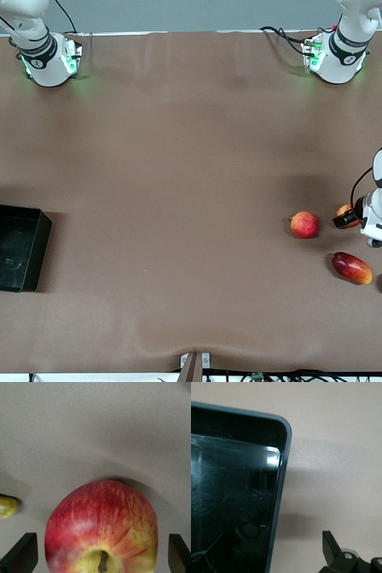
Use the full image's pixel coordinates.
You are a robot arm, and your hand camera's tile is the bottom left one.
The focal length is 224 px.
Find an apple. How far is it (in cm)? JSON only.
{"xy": [101, 546], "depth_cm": 12.1}
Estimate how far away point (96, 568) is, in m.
0.128
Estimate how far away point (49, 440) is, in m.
0.172
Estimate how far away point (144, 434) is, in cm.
16.4
